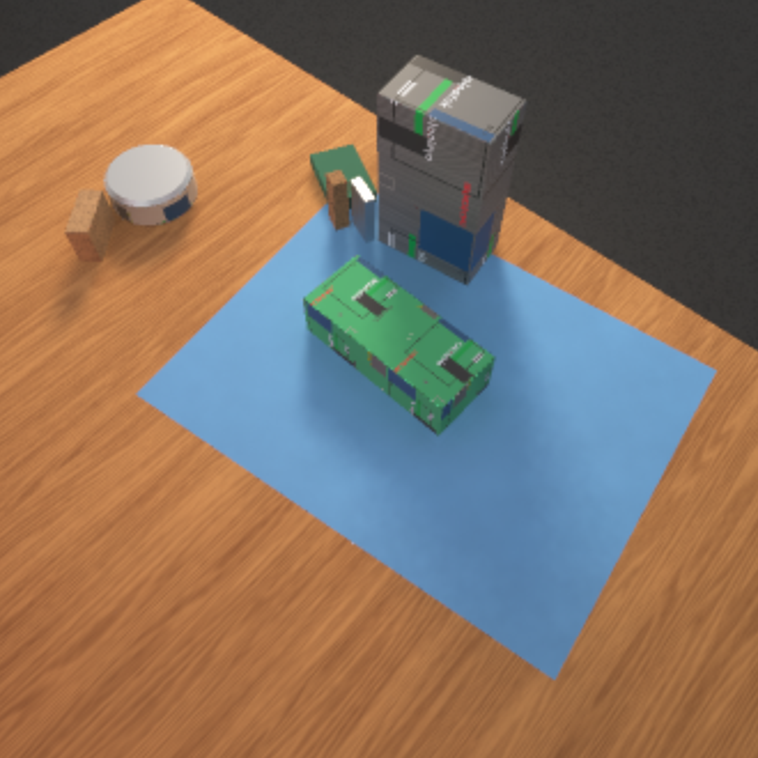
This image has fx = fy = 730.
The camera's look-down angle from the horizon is 60 degrees.
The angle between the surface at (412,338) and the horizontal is 0 degrees.
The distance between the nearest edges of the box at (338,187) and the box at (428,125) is 1.3 inches.
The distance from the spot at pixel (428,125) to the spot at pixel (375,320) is 6.4 inches.
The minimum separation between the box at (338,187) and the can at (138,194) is 5.4 inches.
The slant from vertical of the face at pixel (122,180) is 89 degrees.
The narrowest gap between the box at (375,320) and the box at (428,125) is 2.3 inches.
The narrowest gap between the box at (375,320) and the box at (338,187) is 2.9 inches.
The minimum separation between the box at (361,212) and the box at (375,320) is 2.1 inches.
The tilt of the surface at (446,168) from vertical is 0 degrees.
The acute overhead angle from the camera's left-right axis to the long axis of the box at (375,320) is 43 degrees.
